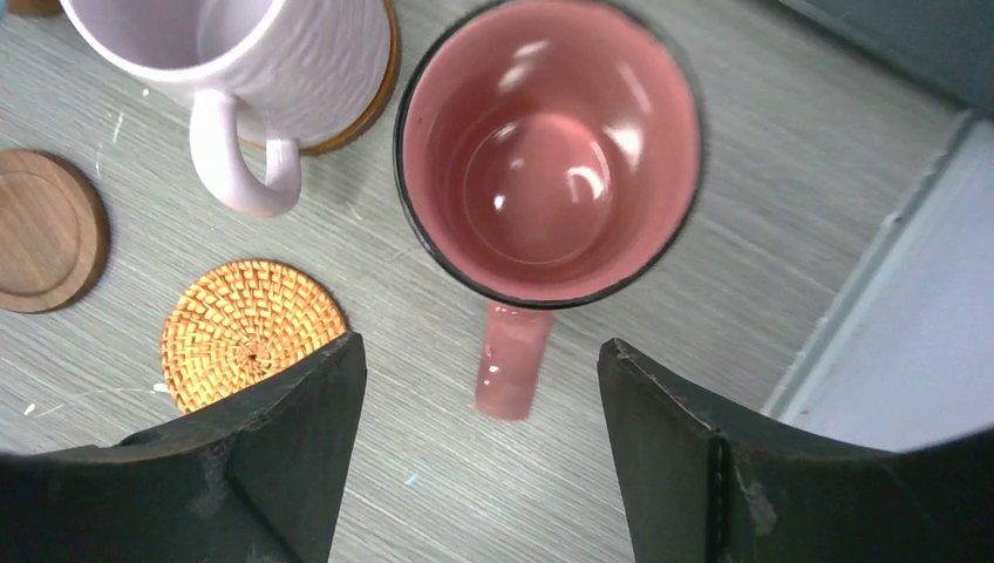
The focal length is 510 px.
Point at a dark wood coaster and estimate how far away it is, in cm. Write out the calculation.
Pixel: (41, 229)
Opposite edges: (55, 156), (55, 310)
Apparent size = 310 - 156 = 154 px
Actual size ≈ 8.3 cm
Depth = focal length · actual size / apparent size = 510 · 8.3 / 154 = 27.5 cm
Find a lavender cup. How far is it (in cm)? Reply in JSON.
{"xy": [258, 59], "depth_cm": 17.4}
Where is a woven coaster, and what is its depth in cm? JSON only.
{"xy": [240, 323], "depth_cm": 27.3}
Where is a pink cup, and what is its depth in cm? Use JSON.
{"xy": [545, 164], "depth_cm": 23.9}
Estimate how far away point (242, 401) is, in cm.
9.5
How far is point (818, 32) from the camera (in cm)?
24.9
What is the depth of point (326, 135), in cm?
24.5
